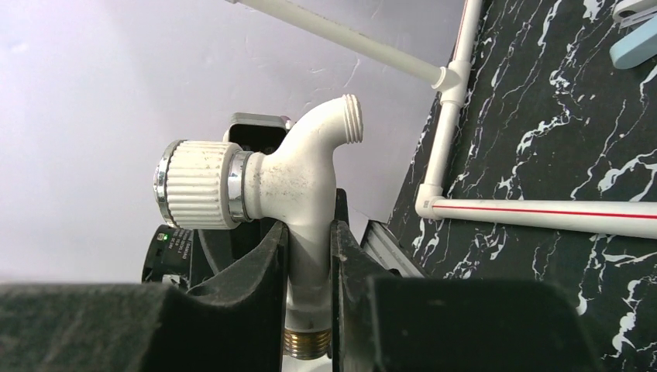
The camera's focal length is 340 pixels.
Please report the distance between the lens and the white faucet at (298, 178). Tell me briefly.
Maybe 12.7 centimeters.
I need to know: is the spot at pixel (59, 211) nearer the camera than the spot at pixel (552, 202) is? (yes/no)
No.
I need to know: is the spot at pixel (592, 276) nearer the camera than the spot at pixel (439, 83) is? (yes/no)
Yes.
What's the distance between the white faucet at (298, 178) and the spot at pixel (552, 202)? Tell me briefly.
roughly 26.8 centimeters
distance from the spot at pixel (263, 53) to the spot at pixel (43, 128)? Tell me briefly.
About 38.6 centimeters apart.
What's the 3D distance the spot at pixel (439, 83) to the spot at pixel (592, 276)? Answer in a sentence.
They're about 32.1 centimeters apart.
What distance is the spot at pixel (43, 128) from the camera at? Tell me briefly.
Roughly 55.1 centimeters from the viewpoint.
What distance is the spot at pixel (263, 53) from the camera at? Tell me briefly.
Looks like 58.2 centimeters.
